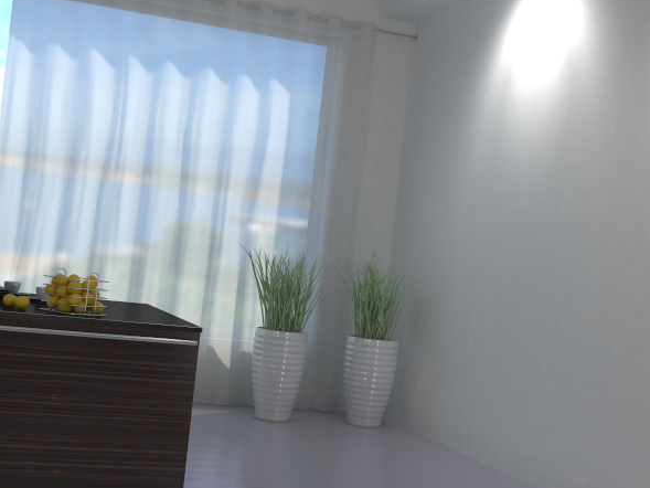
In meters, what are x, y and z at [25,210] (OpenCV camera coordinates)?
(-2.15, -0.24, 6.95)

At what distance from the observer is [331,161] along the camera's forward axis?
25.6 ft

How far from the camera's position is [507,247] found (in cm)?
633

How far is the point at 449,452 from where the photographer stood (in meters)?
6.61

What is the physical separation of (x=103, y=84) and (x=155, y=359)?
148 inches

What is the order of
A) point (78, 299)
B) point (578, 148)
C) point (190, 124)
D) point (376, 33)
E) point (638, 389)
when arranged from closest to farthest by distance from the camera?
point (78, 299) → point (638, 389) → point (578, 148) → point (190, 124) → point (376, 33)

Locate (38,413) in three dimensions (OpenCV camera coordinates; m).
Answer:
(-1.10, 0.65, 3.72)

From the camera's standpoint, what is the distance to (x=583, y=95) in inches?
226

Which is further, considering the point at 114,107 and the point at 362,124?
the point at 362,124

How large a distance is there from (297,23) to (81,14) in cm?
166

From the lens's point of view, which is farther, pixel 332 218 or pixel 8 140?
pixel 332 218

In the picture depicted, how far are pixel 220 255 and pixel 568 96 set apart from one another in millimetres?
2936

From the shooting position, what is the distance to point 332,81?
7.72 m

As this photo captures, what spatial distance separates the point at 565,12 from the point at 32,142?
12.3 feet

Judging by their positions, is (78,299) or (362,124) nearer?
(78,299)

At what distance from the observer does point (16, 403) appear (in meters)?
3.69

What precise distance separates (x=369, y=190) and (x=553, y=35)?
7.56 feet

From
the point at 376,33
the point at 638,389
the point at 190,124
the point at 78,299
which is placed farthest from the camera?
the point at 376,33

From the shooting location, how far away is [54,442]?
3.74 m

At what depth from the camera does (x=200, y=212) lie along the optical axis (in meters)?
7.40

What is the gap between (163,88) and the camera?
7.31 meters

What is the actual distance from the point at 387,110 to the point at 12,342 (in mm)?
4873

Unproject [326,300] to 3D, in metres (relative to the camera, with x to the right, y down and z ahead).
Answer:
(0.01, 0.45, 7.78)
